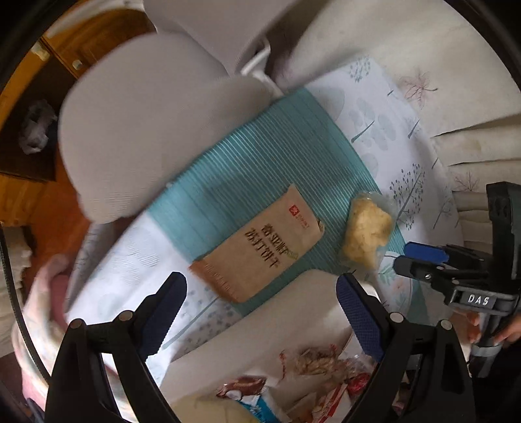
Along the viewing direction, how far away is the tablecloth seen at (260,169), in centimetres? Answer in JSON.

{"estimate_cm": 18.0}

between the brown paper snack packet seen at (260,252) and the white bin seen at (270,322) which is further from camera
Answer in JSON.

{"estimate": "brown paper snack packet"}

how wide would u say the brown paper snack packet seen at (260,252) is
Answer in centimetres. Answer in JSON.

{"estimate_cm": 5.6}

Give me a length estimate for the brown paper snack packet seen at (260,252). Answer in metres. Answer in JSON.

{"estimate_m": 0.118}

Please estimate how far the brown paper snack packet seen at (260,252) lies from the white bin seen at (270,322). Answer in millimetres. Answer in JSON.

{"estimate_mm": 62}

